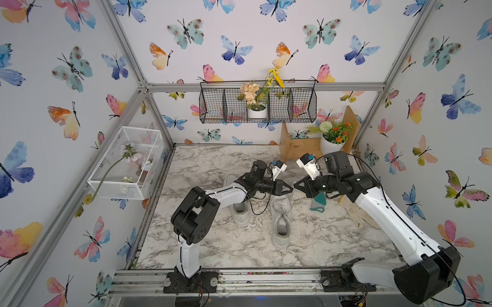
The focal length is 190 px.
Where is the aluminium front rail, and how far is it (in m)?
(118, 286), 0.751 m
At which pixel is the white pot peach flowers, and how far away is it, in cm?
(255, 96), 84.0 cm
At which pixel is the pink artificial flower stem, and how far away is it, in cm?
(130, 154), 75.7 cm
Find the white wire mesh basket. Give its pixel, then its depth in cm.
(131, 166), 75.3 cm
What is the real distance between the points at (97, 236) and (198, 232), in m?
0.479
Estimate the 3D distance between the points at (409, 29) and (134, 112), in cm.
120.0
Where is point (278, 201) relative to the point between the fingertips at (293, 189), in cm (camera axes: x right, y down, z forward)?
-5.7, 6.5, 6.2
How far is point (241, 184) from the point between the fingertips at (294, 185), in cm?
21.2
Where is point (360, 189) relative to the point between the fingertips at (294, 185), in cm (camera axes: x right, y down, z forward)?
12.3, -1.8, -24.6
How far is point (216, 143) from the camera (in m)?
1.258
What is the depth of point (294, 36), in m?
0.814
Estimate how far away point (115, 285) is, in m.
0.757
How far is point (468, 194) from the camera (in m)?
0.596
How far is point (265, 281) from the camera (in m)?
0.765
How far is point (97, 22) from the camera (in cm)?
69.5
